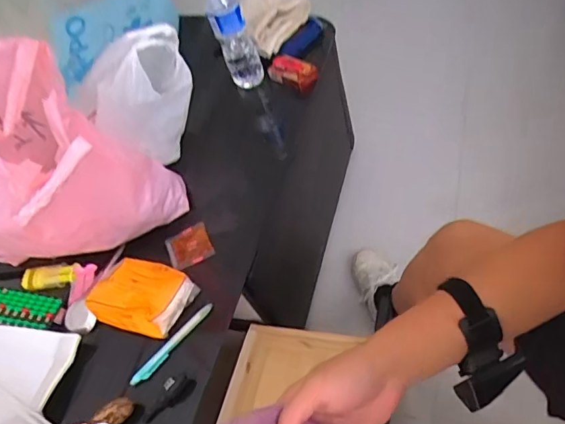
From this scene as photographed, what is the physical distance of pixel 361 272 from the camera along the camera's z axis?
1.004m

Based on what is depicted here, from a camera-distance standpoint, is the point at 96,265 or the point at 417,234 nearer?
the point at 96,265

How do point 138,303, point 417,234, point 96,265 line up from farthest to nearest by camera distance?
point 417,234
point 96,265
point 138,303

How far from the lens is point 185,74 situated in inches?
31.44

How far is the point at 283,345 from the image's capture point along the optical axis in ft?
2.733

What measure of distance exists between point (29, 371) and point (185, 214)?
30.6 centimetres

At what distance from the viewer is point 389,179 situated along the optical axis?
1.077 metres

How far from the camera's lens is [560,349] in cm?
50.3

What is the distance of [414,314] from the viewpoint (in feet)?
1.323

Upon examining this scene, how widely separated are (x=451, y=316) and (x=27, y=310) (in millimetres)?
634

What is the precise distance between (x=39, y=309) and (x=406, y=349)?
0.587 meters

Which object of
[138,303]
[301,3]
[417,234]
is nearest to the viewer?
[138,303]

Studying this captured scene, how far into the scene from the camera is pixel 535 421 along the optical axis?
913 millimetres

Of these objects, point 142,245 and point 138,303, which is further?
point 142,245

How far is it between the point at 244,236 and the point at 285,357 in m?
0.273

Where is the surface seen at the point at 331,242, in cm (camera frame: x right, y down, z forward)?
(13.5, 8.3, 120.7)

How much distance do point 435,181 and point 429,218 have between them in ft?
0.303

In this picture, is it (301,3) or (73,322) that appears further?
(301,3)

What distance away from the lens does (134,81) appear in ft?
2.467

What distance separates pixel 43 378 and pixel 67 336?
0.063 meters

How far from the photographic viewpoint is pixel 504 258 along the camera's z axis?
1.408 ft

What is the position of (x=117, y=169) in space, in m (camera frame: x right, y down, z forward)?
(-0.206, -0.052, 0.677)

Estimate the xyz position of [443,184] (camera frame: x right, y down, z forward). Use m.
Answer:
(0.389, -0.066, 1.075)
